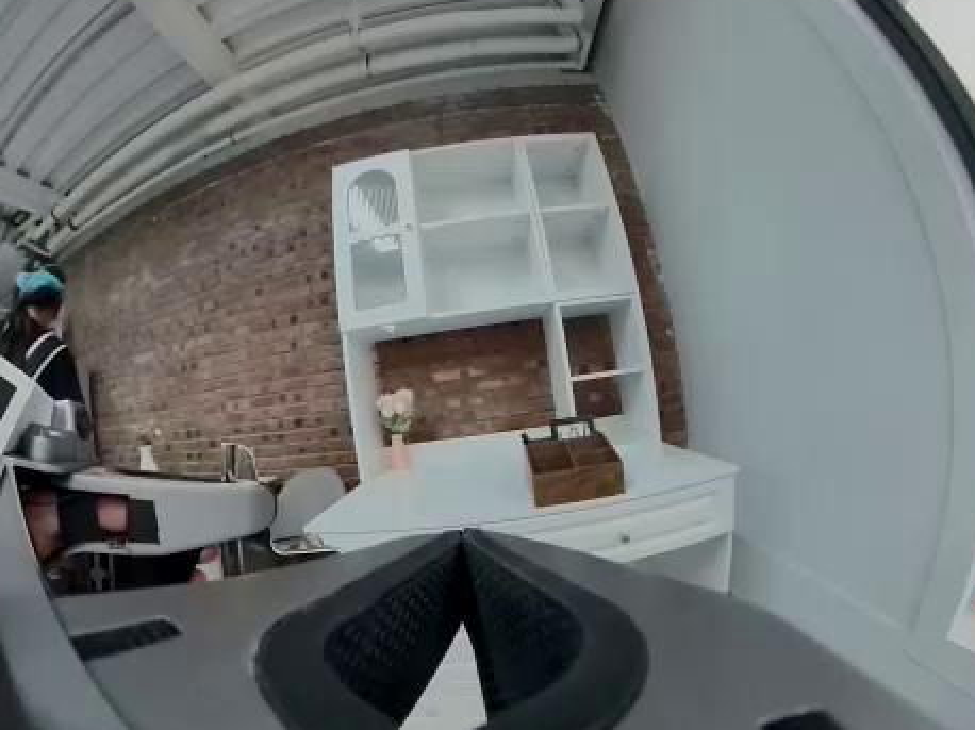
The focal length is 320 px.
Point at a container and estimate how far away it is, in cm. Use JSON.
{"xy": [573, 465], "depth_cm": 66.1}
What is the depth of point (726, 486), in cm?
59.6
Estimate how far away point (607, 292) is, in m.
0.993
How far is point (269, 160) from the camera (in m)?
1.449
